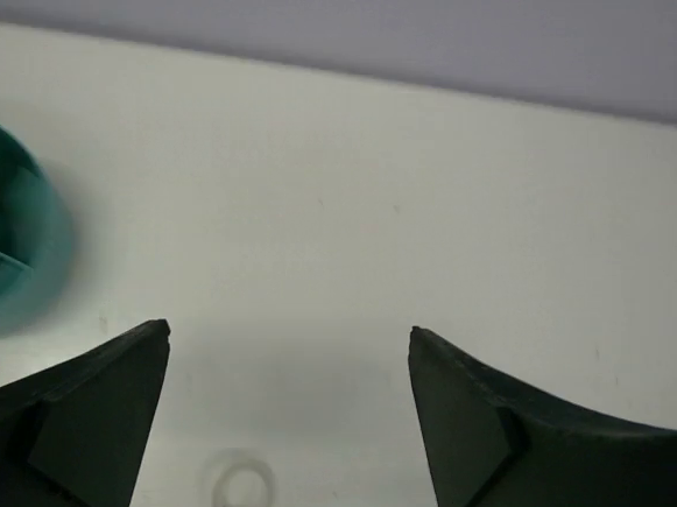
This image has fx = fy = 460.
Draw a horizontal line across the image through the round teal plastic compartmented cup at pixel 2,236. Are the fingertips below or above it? below
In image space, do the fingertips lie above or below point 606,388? above
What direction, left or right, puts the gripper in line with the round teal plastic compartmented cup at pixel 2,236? left
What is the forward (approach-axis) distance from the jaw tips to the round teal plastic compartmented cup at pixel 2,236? about 155 mm
